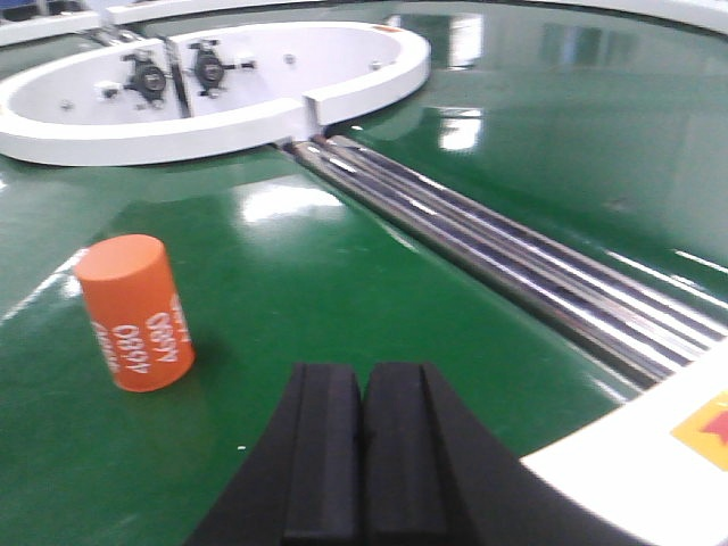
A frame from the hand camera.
Q1. Which is further off, the orange capacitor at 134,313 or pixel 453,217?
A) the orange capacitor at 134,313 B) pixel 453,217
A1. B

Q2. What's the z-distance of pixel 269,439 from the camera?
A) 0.020m B) 0.009m C) 0.092m D) 0.043m
A2. C

Q3. distance from camera to pixel 507,403?
A) 0.615m B) 0.139m C) 0.293m D) 0.066m
A3. C

Q4. What distance is pixel 5,361 from the camera at?
A) 0.353m B) 0.544m C) 0.229m D) 0.149m
A4. A

